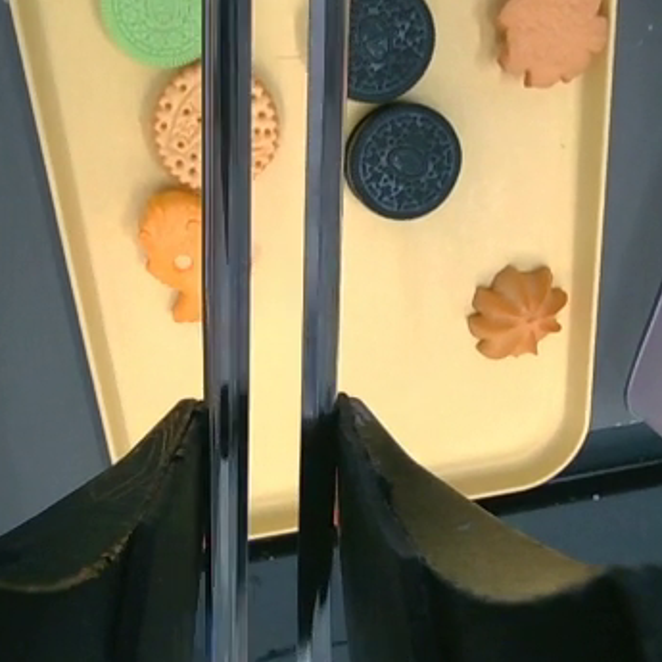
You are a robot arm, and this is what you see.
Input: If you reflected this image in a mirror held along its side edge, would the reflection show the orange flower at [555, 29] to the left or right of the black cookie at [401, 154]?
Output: left
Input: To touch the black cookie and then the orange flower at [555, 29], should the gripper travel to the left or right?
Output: right
